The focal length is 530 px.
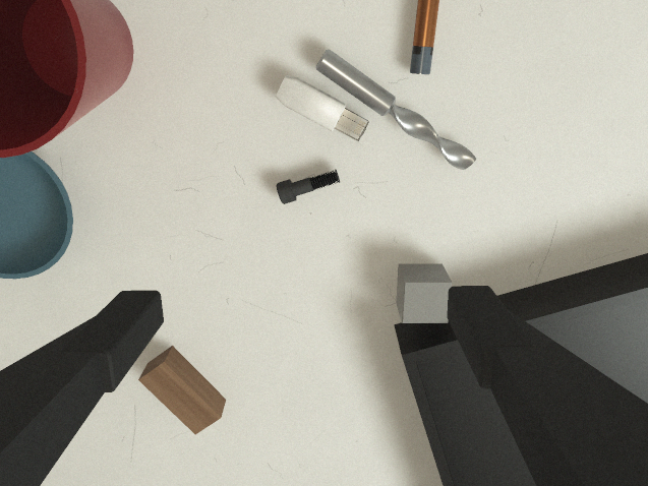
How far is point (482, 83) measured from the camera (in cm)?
27.9

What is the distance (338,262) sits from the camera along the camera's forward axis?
0.315 meters

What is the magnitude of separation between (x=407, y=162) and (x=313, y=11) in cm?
9.3

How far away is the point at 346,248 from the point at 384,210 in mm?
32

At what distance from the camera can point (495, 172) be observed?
0.971 feet

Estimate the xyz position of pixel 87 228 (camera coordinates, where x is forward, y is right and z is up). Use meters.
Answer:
(0.308, -0.138, 0.009)

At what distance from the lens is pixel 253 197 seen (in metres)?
0.301

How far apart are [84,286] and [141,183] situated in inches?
3.02

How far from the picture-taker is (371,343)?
1.098 ft

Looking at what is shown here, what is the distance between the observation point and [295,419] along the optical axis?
356 millimetres

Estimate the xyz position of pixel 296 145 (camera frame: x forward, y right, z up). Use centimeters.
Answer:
(29.1, -1.5, 5.3)

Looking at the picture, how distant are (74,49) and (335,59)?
0.437 ft

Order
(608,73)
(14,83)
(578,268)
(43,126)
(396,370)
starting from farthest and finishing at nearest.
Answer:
1. (396,370)
2. (578,268)
3. (608,73)
4. (14,83)
5. (43,126)

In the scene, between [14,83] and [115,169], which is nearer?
[14,83]

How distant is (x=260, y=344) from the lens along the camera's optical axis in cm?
33.5

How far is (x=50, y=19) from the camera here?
265 mm
